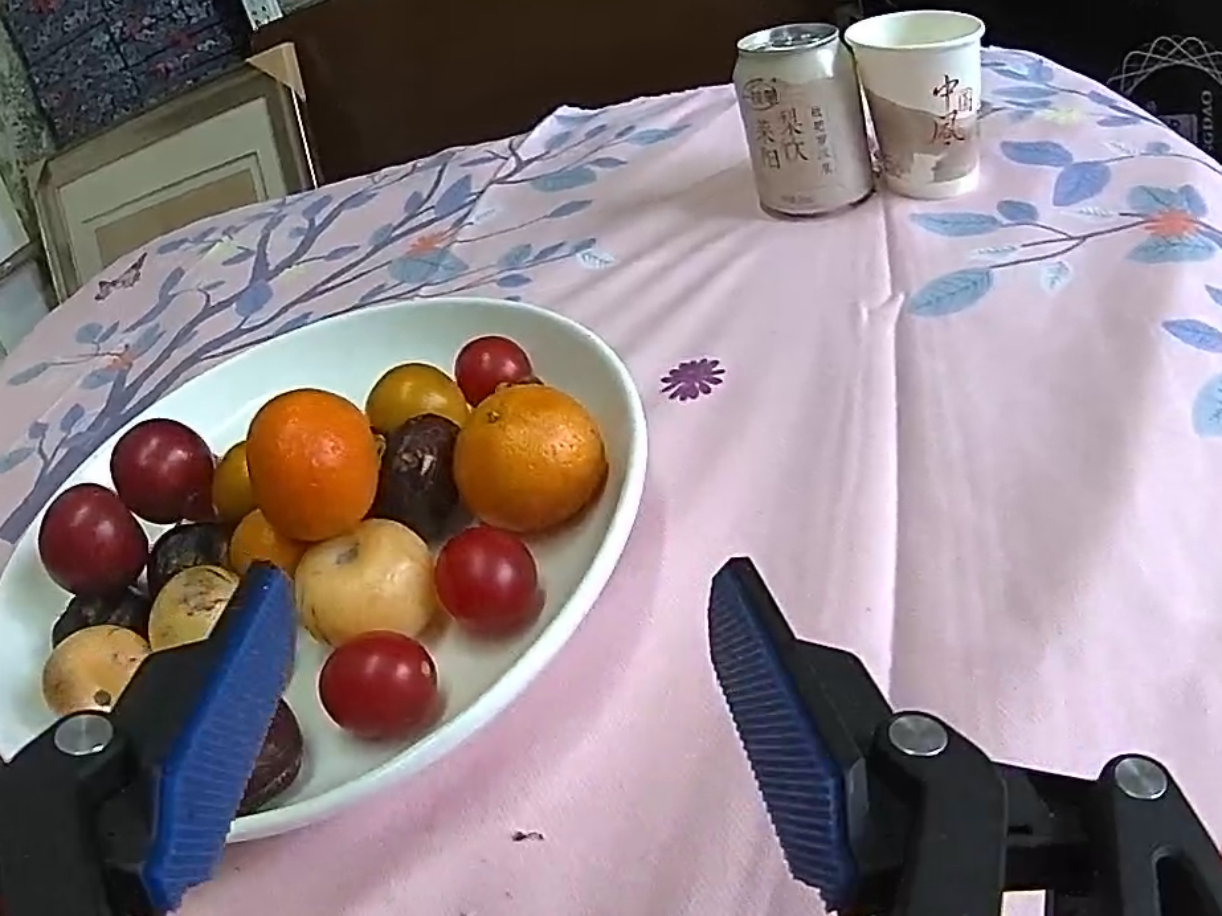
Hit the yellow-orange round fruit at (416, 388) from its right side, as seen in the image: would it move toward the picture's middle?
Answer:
no
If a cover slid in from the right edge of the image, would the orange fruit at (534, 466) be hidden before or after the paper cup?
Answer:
after
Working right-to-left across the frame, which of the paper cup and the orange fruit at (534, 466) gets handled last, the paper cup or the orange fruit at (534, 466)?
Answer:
the orange fruit
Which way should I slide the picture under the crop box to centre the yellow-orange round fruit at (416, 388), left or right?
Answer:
right
